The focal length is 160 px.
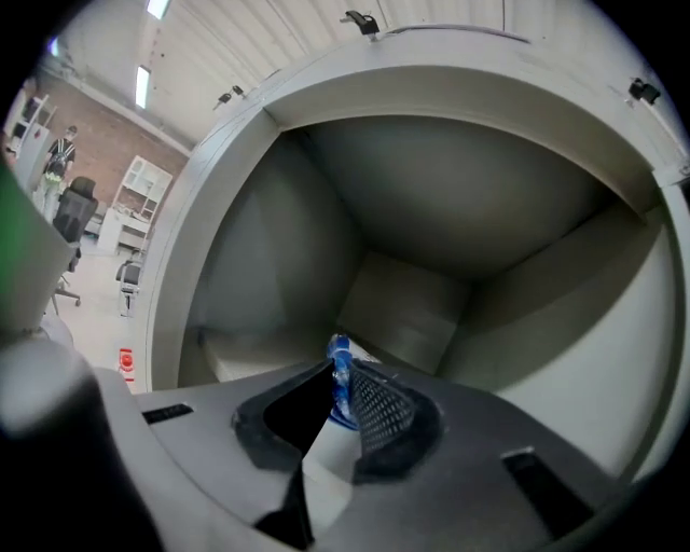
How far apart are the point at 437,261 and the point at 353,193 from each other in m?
0.210

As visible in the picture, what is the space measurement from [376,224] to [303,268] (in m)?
0.145

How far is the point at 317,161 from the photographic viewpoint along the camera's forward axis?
0.168 metres

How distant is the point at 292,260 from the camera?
0.734ft

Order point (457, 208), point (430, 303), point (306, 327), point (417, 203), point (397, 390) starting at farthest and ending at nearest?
point (430, 303) → point (306, 327) → point (417, 203) → point (457, 208) → point (397, 390)

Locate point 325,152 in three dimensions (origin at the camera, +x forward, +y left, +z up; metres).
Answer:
(0.147, 0.021, 0.133)

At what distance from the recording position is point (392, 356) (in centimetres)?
37.1

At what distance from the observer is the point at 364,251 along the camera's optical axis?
435 mm

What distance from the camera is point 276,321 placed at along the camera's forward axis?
0.777 ft

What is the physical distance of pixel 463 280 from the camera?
0.328 m

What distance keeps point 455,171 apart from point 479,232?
0.088 meters

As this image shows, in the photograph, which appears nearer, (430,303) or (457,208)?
(457,208)

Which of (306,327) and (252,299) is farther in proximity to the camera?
(306,327)

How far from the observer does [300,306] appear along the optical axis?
0.919 feet

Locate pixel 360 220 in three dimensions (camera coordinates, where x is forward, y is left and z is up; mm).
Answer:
(292, -29, 106)

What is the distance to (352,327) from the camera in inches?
16.88

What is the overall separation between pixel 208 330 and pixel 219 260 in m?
0.078
